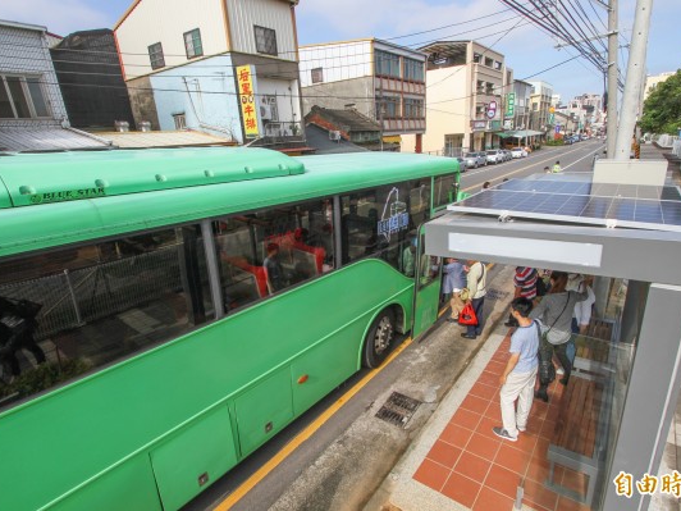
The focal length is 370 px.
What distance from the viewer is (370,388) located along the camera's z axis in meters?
5.76

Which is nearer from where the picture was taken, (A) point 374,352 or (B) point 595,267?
(B) point 595,267

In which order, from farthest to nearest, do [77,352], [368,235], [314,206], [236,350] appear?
[368,235]
[314,206]
[236,350]
[77,352]

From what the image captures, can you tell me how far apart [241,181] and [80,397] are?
7.69 feet

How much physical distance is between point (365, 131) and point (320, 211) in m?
28.2

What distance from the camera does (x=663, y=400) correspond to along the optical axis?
2.12 metres

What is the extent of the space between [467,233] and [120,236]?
265 centimetres

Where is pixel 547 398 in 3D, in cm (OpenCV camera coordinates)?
(287, 199, 513)

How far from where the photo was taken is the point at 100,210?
2.79m

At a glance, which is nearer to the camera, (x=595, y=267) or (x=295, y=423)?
(x=595, y=267)

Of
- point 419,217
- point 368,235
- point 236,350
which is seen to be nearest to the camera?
point 236,350

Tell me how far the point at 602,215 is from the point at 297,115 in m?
22.2

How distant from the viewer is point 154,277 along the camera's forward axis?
3.31 metres

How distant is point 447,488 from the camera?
3.92 metres

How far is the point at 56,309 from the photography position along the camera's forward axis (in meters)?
2.79

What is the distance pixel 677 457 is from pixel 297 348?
14.6 ft

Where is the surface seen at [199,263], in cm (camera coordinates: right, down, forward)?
(-132, 7, 348)

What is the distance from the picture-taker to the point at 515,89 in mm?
66465

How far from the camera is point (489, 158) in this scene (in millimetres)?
40696

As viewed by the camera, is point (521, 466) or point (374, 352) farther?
point (374, 352)

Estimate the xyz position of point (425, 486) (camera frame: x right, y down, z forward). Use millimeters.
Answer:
(910, 2456, 3960)

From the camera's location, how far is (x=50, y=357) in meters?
2.75

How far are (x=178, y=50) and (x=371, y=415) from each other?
2292 cm
